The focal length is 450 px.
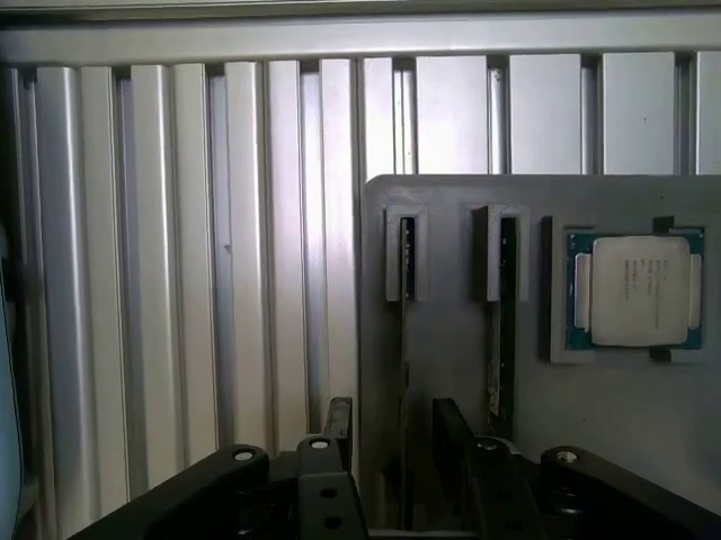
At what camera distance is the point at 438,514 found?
0.185m

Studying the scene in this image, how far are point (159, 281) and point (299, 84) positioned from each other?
0.343 feet

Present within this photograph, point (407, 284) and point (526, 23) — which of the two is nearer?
point (407, 284)

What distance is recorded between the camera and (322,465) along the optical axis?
3.79 inches

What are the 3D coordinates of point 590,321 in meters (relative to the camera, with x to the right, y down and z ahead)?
(0.089, 0.018, 0.169)

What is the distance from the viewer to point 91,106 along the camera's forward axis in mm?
189

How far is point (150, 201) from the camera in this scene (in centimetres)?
19.0

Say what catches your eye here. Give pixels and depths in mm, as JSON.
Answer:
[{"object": "grey holder plate", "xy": [608, 440], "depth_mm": 183}, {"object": "ram", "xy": [404, 339], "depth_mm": 172}, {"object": "processor", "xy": [637, 290], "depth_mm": 168}]

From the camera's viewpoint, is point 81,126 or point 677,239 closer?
point 677,239

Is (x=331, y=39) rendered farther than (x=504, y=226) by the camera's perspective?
Yes

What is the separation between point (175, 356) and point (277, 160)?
0.315 ft

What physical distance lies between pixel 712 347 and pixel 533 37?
0.145 m

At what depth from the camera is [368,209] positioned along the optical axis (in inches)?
7.23

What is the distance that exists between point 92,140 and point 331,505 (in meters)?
0.186

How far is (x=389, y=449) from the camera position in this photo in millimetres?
187

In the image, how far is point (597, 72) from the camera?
0.189 metres

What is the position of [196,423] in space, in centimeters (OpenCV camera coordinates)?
(-7.2, 6.5, 19.3)

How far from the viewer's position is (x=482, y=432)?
18.4 cm
